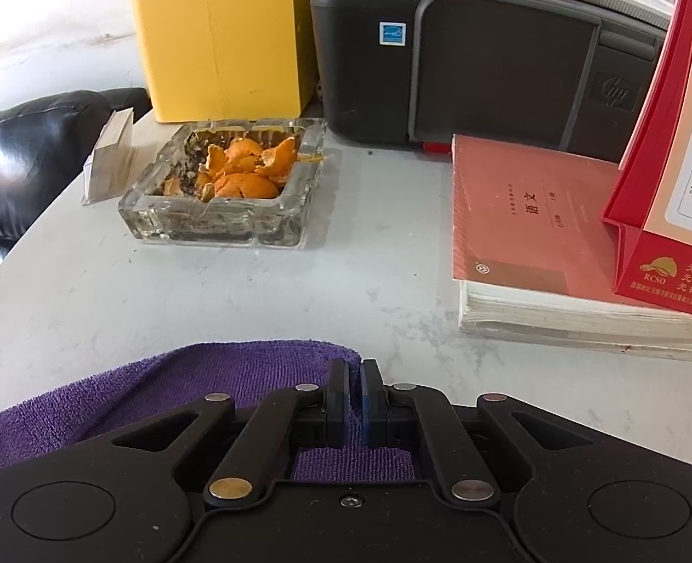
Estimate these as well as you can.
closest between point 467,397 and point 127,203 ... point 467,397
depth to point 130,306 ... 9.7 inches
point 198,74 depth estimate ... 15.1 inches
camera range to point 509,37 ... 10.0 inches
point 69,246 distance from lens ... 11.5 inches
